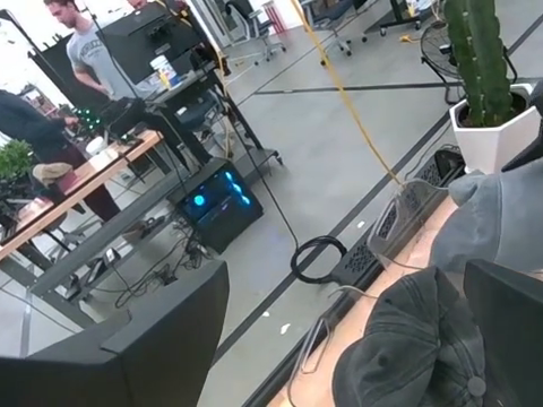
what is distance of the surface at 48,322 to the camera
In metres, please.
2.94 m.
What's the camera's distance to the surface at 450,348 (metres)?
0.36 m.
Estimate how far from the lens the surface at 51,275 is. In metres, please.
2.32 m.
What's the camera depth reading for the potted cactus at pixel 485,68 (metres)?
0.52 m.
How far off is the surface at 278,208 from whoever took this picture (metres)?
2.65 m.
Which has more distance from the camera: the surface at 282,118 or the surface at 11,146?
The surface at 282,118.
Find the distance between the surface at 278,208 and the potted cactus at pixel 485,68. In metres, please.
2.16 m.
